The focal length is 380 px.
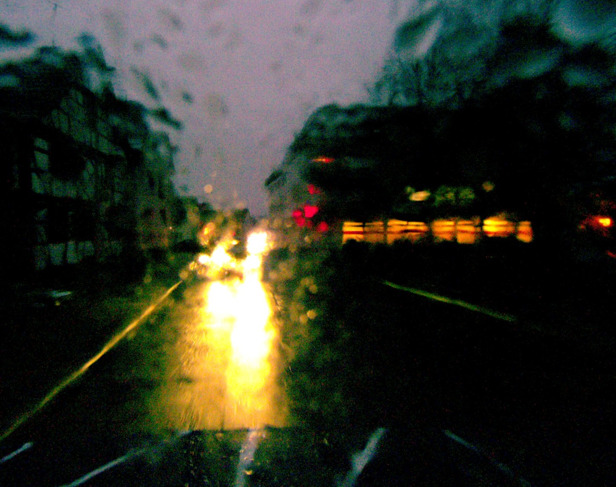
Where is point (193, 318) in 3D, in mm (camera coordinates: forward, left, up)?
(7704, 2407, -1576)

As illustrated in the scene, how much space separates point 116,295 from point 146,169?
12.4 meters

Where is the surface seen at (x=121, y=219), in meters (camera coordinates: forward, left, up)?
(17.56, 9.19, 1.18)

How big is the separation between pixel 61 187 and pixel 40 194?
1249 millimetres

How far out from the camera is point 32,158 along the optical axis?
10282mm

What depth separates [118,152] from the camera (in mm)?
16603

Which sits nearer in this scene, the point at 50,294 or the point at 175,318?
the point at 175,318

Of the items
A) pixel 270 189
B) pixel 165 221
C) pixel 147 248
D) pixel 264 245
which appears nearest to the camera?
pixel 147 248

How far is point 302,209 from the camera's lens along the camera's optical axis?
3612 cm

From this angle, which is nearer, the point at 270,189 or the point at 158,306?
the point at 158,306

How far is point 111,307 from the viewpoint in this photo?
855cm

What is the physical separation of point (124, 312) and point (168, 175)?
765 inches

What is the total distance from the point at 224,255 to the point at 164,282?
3.18 metres

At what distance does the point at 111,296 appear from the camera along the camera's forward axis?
33.0 feet

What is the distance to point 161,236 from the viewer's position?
23771 millimetres

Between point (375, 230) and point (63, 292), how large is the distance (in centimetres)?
3063

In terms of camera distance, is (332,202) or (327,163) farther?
(327,163)

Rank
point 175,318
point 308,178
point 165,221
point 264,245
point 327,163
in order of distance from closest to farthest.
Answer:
point 175,318, point 165,221, point 308,178, point 327,163, point 264,245

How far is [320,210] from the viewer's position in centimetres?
3254

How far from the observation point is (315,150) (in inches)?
1417

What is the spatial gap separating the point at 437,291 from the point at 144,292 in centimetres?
822

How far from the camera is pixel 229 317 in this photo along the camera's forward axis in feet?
25.7

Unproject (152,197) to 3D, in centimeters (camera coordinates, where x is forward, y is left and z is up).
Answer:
(2170, 938, 274)
